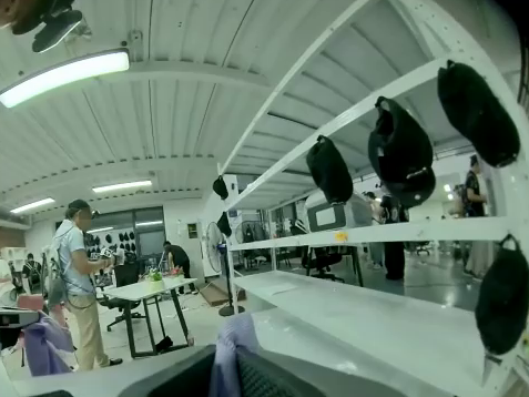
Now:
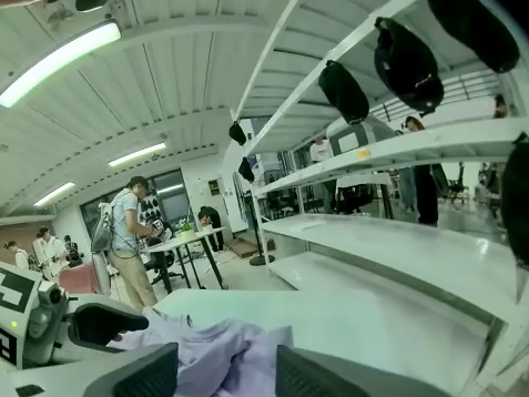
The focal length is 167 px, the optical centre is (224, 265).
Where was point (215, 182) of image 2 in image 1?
[194, 225]
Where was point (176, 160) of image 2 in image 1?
[160, 198]
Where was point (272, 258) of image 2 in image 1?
[241, 309]
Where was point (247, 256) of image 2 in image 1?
[217, 305]
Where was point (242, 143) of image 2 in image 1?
[224, 198]
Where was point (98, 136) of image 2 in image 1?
[88, 160]
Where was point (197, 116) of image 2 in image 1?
[187, 162]
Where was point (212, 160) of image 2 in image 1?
[194, 204]
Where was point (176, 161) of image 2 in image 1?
[160, 199]
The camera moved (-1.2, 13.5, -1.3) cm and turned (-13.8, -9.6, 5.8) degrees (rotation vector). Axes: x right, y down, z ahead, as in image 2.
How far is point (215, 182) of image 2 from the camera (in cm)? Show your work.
Match in image 1: (194, 225)
Lens distortion: too large to triangulate
Depth ≈ 427.4 cm
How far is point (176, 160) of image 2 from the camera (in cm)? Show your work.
Match in image 1: (160, 198)
Lens distortion: too large to triangulate
Depth ≈ 409.8 cm
